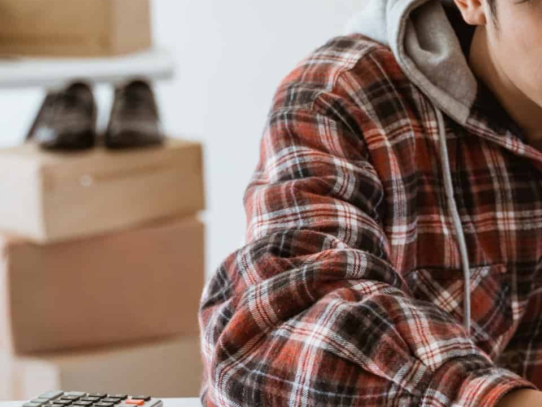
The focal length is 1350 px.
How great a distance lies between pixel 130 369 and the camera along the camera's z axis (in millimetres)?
2530

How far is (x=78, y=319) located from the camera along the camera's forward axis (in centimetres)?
254

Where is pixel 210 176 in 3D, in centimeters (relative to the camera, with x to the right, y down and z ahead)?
(-16, -8, 372)

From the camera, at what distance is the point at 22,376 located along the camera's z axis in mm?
2483

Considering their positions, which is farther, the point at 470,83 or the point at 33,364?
the point at 33,364

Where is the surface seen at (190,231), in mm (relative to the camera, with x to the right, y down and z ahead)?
(-154, 54, 2634)

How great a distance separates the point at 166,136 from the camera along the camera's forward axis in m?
2.64

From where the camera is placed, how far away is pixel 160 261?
260 cm

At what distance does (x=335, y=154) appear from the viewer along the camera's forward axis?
3.72 feet

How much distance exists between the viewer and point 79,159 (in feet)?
8.10

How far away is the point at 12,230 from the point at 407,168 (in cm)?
146

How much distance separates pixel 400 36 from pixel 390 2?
5cm

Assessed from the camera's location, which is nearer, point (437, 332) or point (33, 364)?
point (437, 332)

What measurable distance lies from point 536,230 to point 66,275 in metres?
1.45

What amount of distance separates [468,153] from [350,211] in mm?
185

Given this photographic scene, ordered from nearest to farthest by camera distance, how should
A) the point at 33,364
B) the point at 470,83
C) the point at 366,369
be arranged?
the point at 366,369, the point at 470,83, the point at 33,364

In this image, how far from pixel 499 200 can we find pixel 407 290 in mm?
127

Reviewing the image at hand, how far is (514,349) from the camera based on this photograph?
4.03 feet

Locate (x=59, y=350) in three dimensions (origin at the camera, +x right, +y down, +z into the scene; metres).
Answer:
(-0.39, 0.27, 2.54)

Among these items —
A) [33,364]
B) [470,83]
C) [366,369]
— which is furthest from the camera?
[33,364]

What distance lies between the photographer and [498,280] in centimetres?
121

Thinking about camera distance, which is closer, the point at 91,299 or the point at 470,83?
the point at 470,83

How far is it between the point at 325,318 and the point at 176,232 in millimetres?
1655
